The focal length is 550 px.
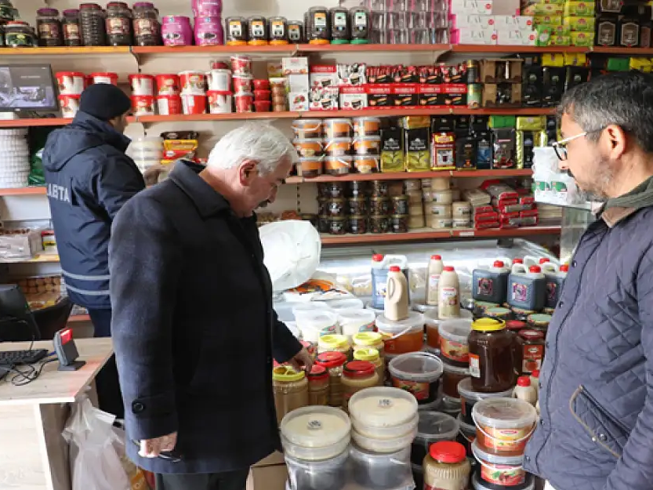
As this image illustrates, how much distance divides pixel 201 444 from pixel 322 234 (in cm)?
269

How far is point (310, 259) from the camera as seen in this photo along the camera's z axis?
9.53 ft

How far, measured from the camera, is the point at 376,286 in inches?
101

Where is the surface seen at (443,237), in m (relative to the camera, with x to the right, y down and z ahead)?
(0.90, -0.05, 4.22)

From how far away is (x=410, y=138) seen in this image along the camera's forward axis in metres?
3.96

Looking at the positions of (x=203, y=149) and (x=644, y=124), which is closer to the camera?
(x=644, y=124)

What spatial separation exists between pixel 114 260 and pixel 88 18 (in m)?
2.89

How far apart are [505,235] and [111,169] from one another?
2843 mm

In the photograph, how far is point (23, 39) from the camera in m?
3.49

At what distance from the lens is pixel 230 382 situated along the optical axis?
1479 millimetres

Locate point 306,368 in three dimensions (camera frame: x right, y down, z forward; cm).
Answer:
(-7, 43, 190)

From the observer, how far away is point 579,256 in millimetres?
1230

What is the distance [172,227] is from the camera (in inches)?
53.0

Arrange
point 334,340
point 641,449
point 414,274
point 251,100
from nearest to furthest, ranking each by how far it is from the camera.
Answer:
point 641,449 → point 334,340 → point 414,274 → point 251,100

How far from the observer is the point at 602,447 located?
111 cm

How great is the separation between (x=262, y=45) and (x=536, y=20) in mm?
2047

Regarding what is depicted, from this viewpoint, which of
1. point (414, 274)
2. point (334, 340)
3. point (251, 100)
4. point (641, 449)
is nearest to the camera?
point (641, 449)

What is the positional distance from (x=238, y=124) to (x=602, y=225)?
3.40 m

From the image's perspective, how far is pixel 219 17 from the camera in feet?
12.0

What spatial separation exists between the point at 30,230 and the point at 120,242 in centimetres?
297

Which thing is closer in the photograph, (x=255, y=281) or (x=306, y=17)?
(x=255, y=281)

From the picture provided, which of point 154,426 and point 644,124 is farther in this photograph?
point 154,426

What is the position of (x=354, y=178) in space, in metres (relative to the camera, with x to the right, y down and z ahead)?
(0.20, -0.47, 3.87)
